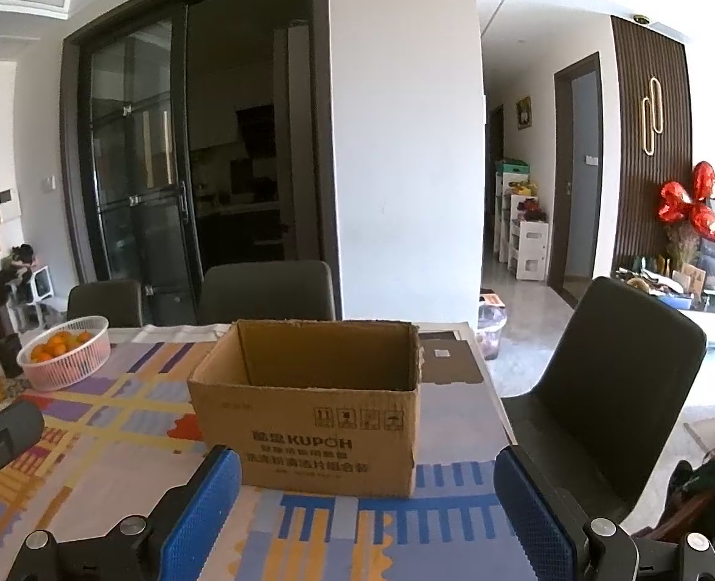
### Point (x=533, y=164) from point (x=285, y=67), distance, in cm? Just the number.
304.1

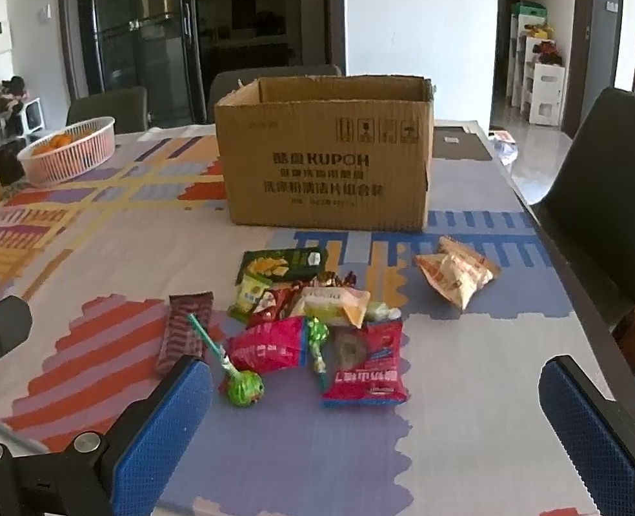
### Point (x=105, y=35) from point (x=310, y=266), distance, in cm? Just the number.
211.0

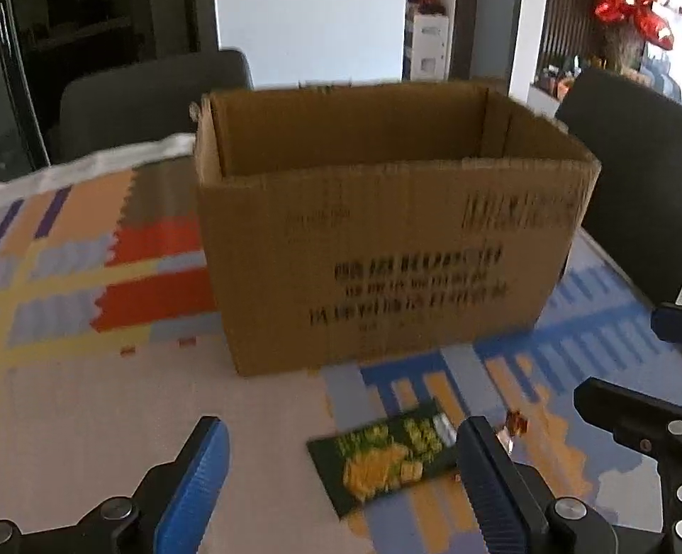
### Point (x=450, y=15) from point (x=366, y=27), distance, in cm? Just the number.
232.9

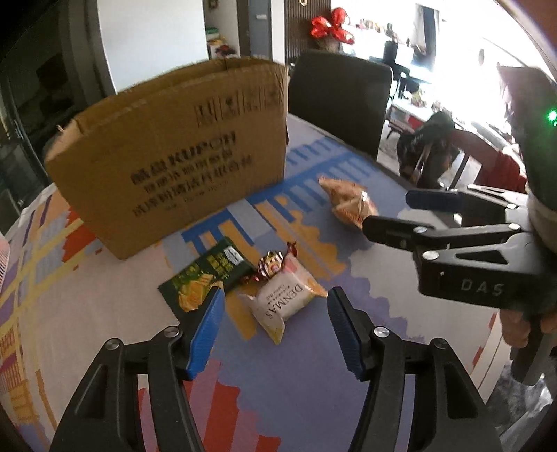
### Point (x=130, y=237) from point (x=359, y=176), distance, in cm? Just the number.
29.9

